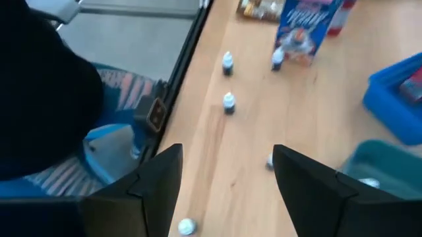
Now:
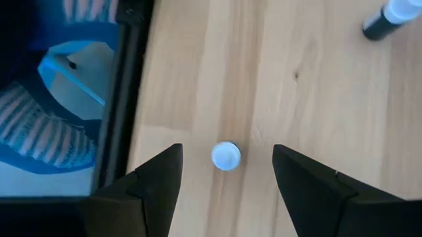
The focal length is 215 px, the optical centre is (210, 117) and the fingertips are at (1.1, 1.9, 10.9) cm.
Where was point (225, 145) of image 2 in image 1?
[186, 220]
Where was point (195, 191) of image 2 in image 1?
out of view
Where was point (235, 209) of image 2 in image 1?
out of view
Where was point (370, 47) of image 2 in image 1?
[270, 175]
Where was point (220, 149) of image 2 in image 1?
[183, 222]
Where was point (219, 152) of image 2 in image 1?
[182, 223]
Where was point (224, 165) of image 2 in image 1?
[184, 231]
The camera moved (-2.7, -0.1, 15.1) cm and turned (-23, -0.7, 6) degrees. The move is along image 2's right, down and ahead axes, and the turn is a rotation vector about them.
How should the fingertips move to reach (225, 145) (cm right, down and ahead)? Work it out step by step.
In image 1: (186, 220)
Lens distortion: small
With the camera's turn undone = (186, 220) rotated by (23, 0.7, -6) degrees = (196, 128)
Shift in x = 196 - 225 = -29 px
Pixels from centre = 196 - 210 = -14 px
Depth = (focal length * move right - pixels from centre * move ahead) / shift = (215 * (-2.7) - (-14) * 15.1) / (-29) = (-580.5 - (-211.4)) / (-29) = -369.1 / (-29) = 12.7 cm
Right of the camera = (x - centre x) * depth / focal length = (225 - 210) * 12.7 / 215 = 0.9 cm
Down from the camera = (y - centre y) * depth / focal length = (145 - 117) * 12.7 / 215 = 1.7 cm
Offset = (right, down, depth) - fingertips = (0.9, 1.7, 12.7) - (1.1, 1.9, 10.9) = (-0.2, -0.2, 1.8) cm
Between the fingers? no
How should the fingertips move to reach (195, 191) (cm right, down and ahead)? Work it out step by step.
In image 1: out of view, so can't triangulate
Depth by eye ~ 16.8 cm
Right of the camera = (x - centre x) * depth / focal length = (195 - 210) * 16.8 / 215 = -1.2 cm
Down from the camera = (y - centre y) * depth / focal length = (191 - 117) * 16.8 / 215 = 5.8 cm
Offset = (right, down, depth) - fingertips = (-1.2, 5.8, 16.8) - (1.1, 1.9, 10.9) = (-2.3, 3.9, 5.9) cm
Between the fingers? no
